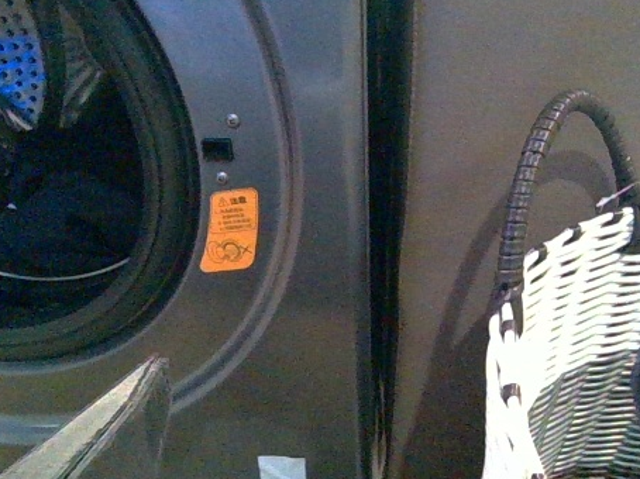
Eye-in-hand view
<question>how far is the washing machine seen at (300, 147) in front of gripper along the direction its pointing
In centimetres, please.</question>
<answer>The washing machine seen at (300, 147): 22.9 cm.</answer>
<question>Sideways move to line up with the washing machine seen at (300, 147), please. In centimetres, please.</question>
<answer>Roughly 3.2 cm to the left.</answer>
